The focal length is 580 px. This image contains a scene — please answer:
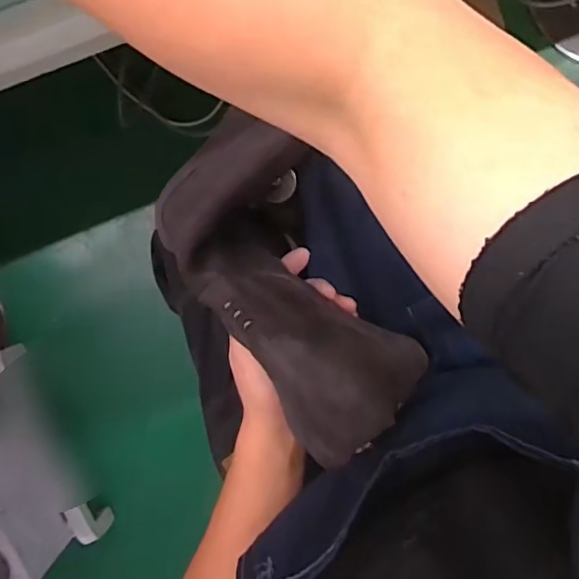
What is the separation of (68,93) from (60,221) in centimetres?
27.0

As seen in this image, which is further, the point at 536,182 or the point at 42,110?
the point at 42,110

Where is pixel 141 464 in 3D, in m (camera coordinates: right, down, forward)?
(-0.303, 0.356, 1.187)

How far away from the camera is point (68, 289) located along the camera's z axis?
1.157 meters

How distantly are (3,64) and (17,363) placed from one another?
0.560 m

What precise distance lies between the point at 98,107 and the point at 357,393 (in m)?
1.079

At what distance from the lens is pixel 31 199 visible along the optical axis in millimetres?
1219

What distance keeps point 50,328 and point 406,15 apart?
3.588ft

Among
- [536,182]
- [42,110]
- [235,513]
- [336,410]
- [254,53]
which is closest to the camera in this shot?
[536,182]

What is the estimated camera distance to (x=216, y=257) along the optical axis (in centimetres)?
38.7

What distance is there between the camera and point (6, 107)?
1.122 m

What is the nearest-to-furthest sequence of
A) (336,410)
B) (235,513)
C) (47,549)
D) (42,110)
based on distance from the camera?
(336,410)
(235,513)
(47,549)
(42,110)

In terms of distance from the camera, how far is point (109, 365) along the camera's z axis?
1191 mm

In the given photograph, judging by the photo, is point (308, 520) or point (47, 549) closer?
point (308, 520)

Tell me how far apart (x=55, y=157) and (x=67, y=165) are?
2.9cm

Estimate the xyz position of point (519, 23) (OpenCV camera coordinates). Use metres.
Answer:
(0.425, -0.490, 1.063)

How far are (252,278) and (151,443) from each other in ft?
2.985

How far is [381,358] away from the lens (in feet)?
1.332

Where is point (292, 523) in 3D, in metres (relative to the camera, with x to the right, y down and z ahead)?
(0.002, 0.150, 0.374)

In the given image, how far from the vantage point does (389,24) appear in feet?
0.657

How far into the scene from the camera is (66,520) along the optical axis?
109.6 centimetres

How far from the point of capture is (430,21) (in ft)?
0.657

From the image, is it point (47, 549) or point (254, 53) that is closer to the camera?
point (254, 53)
